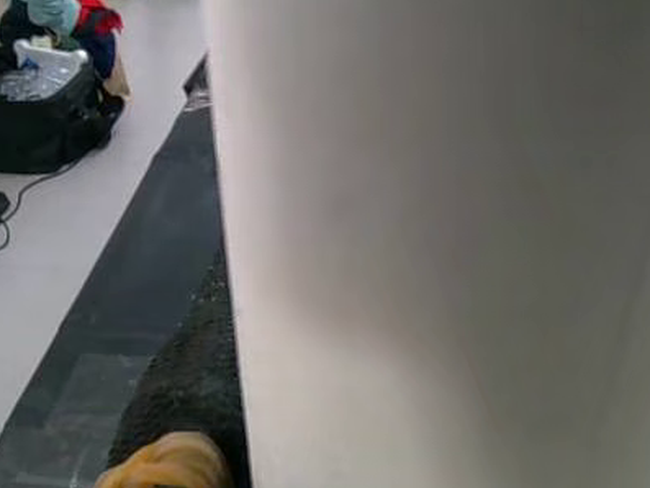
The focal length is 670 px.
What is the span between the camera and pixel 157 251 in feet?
1.338

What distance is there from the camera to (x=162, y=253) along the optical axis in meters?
0.406

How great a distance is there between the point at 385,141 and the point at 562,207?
0.011 metres

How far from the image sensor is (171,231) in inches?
16.72

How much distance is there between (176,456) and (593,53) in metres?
0.053

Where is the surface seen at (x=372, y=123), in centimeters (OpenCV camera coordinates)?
(0.3, -0.8, 4.0)

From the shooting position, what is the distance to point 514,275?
40 millimetres

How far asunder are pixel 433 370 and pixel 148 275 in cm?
35.9

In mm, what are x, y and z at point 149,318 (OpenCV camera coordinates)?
(-92, 39, 358)

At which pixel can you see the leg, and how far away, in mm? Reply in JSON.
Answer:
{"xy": [487, 179], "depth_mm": 38}

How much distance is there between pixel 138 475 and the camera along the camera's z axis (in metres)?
0.065

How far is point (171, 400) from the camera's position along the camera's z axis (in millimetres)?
76

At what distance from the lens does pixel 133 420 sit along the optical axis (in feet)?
0.255

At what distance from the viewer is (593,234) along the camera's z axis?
0.126ft
